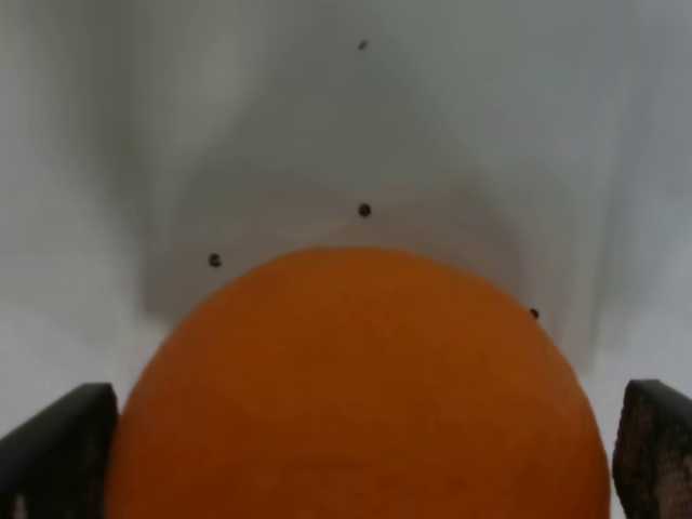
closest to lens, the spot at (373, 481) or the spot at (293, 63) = The spot at (373, 481)
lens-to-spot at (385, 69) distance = 128 millimetres
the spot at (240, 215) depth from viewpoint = 137 millimetres
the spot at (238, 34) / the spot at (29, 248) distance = 63 millimetres
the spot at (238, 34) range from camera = 127 millimetres
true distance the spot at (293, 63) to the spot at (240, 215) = 33 millimetres
